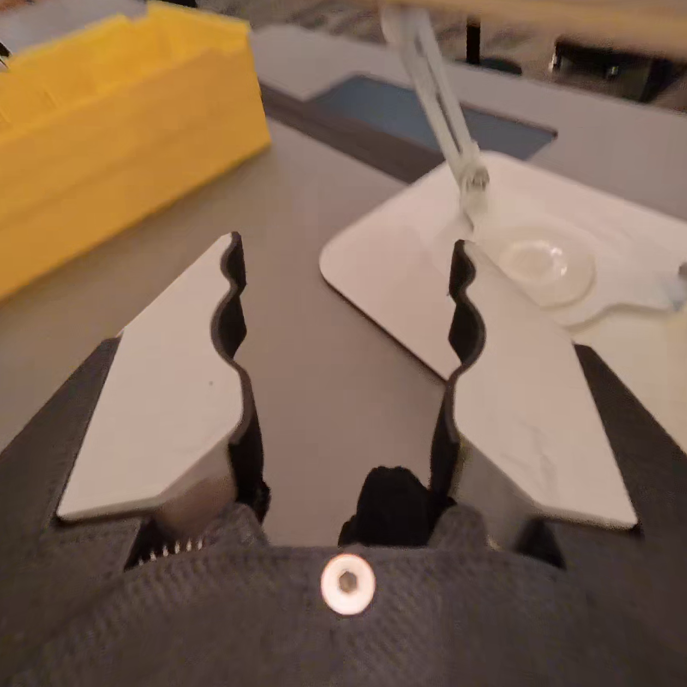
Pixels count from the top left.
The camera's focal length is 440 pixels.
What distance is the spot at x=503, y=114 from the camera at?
Roughly 351 mm.
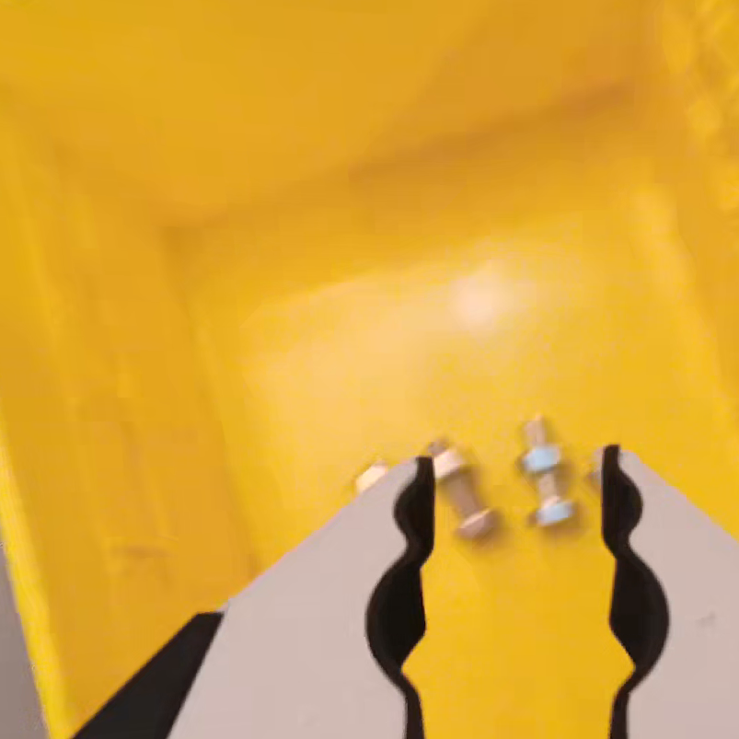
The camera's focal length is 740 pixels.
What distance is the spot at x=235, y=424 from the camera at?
Roughly 293 mm.
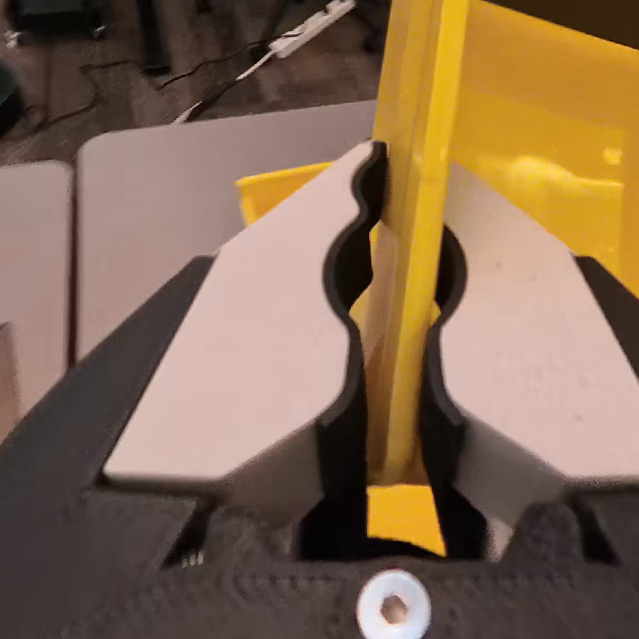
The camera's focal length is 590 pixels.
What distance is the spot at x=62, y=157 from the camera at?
Roughly 1562 mm.
